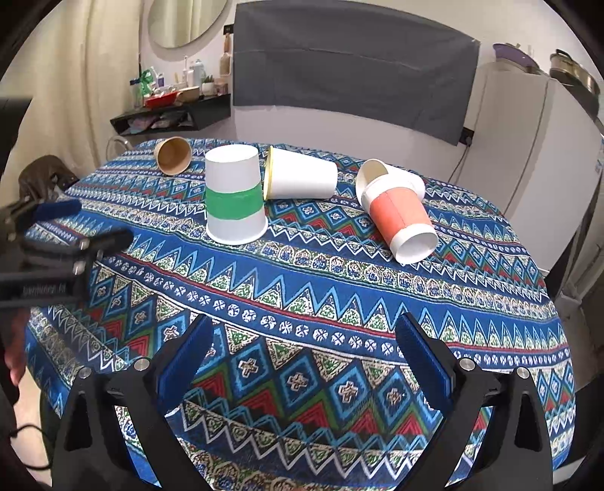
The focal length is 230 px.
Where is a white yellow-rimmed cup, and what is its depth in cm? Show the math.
Position in the image: (300, 179)
Edge pixels: (297, 199), (305, 154)
Size in pixels = sqrt((305 - 297)^2 + (199 - 154)^2) = 46 px
Actual size: about 6.0 cm
Distance from the camera = focal length * actual size / size in pixels = 230 * 6.0 / 46 = 30.0 cm
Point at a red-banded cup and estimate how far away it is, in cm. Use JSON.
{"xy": [400, 215], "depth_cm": 22.6}
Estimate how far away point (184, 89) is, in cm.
73.4
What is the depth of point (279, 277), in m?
0.219
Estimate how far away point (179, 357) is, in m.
0.072
